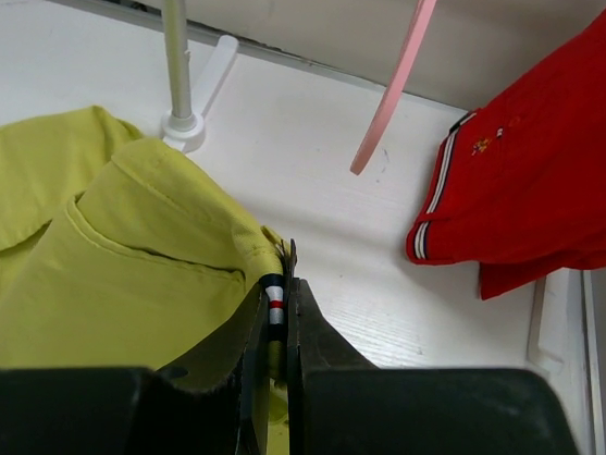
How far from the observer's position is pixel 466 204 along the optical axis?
1.559 ft

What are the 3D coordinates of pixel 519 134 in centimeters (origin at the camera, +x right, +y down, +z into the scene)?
(22.9, -9.8, 45.5)

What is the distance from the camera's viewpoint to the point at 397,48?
0.644m

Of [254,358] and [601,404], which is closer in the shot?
[254,358]

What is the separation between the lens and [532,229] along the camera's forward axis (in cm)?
40.0

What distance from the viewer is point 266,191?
0.561 meters

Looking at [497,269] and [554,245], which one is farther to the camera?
[497,269]

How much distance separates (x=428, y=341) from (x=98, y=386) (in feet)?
1.644

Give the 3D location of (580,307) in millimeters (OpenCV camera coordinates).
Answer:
(359, 104, 554)

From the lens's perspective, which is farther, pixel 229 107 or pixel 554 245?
pixel 229 107

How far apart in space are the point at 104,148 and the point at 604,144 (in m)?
0.542

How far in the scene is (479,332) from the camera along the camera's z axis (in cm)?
50.5

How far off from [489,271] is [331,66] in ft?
1.317

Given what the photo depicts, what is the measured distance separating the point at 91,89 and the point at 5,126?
0.396 ft

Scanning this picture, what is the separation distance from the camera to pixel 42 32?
0.642 meters

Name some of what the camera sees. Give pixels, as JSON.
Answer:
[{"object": "trousers", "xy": [111, 284]}]

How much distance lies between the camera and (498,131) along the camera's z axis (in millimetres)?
494

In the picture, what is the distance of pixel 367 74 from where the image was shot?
695 mm
